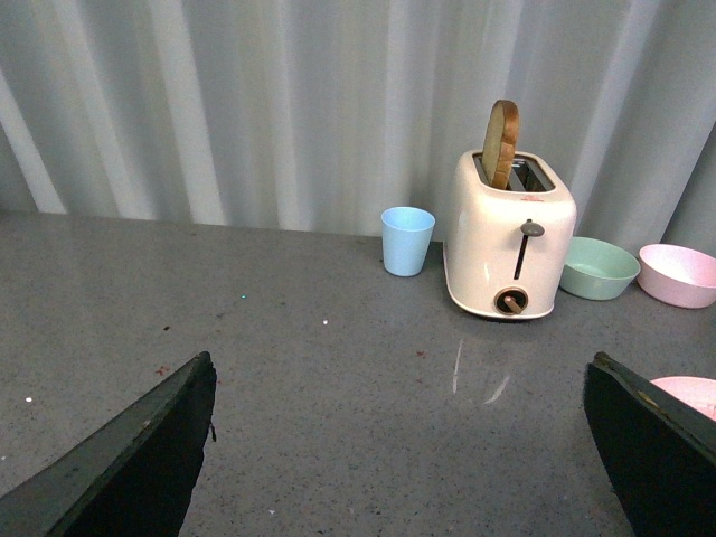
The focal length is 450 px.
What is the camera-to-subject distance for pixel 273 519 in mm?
350

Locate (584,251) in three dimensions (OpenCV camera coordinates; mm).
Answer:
(365, -38, 715)

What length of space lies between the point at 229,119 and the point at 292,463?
1.759 feet

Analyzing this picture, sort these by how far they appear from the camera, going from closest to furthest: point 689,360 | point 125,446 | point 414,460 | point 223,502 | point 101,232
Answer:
point 125,446 < point 223,502 < point 414,460 < point 689,360 < point 101,232

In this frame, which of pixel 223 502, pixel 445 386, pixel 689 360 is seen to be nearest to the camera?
pixel 223 502

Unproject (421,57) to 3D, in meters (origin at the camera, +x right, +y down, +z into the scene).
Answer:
(0.090, -0.308, 0.629)

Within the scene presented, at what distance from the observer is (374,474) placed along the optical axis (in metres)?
0.385

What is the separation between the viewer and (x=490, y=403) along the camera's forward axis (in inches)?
18.07

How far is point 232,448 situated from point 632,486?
38.1 cm

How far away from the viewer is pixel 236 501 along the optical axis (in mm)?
362

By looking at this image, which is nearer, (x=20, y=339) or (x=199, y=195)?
(x=20, y=339)

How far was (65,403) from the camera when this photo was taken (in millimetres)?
445

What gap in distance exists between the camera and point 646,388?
0.085 m

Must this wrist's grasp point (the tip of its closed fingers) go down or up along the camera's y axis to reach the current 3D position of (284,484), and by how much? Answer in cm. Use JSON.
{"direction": "down", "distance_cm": 15.6}

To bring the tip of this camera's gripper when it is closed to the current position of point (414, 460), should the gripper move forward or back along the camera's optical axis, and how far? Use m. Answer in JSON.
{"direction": "forward", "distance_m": 0.296}

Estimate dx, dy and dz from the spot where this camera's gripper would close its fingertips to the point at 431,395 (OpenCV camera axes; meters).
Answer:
(0.068, 0.104, 0.364)

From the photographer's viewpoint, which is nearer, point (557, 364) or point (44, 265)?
point (557, 364)

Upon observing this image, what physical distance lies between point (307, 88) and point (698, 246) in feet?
2.180

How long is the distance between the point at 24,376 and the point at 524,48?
744 millimetres

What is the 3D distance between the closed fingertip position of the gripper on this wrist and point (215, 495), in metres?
0.334

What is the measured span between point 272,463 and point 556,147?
611mm

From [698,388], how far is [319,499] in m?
0.396

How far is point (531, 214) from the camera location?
0.493m

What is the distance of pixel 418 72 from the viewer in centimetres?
63.8

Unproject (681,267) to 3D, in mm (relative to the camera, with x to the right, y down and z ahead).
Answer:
(507, -11, 691)

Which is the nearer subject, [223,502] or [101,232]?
[223,502]

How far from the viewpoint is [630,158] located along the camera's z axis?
2.283ft
